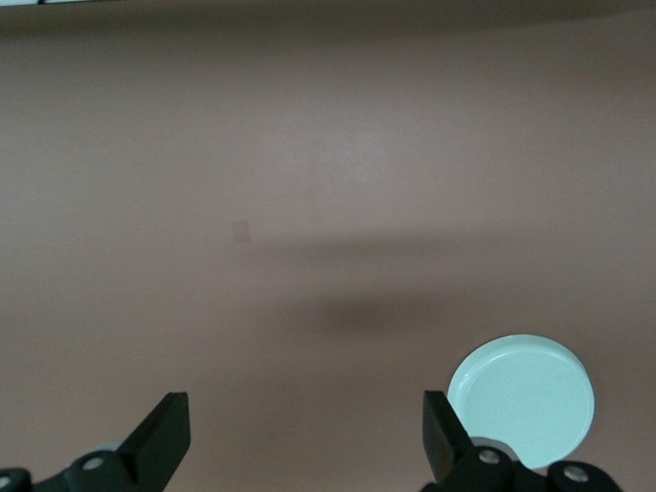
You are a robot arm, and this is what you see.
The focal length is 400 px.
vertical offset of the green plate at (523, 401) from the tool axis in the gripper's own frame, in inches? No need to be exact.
Down: 6 inches.
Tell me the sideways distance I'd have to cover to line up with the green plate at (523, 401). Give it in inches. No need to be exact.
Right: 10 inches.
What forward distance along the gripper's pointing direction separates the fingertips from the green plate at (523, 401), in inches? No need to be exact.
About 12 inches.
